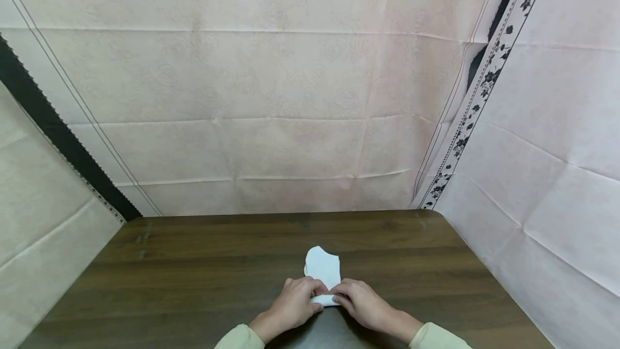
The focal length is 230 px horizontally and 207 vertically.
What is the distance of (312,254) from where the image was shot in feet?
1.903

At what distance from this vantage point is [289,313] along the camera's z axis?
1.298 ft

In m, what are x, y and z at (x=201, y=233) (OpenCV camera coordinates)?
(-0.319, 0.189, 0.664)

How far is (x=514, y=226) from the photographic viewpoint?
52.6cm

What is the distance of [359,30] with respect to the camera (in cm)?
42.8

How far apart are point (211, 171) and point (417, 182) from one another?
61.5 centimetres

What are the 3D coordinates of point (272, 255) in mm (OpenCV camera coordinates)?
(-103, 235, 607)

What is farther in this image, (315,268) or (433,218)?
(433,218)

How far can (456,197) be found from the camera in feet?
2.335

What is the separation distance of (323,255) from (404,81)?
50.5 cm

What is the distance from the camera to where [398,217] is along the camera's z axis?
0.760 m

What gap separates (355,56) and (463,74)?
239 millimetres

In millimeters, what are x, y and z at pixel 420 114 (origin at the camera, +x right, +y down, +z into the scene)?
(273, -166, 574)

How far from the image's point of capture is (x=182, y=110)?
0.499 metres

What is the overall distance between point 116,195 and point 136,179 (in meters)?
0.139

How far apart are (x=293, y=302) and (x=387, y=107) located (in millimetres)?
505

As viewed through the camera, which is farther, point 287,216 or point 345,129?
point 287,216

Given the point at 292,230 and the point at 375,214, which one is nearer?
the point at 292,230

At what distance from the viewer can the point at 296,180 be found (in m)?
0.652

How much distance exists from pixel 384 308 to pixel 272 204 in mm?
435

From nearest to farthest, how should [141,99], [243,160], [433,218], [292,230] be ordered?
[141,99] < [243,160] < [292,230] < [433,218]

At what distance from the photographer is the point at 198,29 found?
0.414 meters

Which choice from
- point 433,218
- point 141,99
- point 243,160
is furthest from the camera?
point 433,218
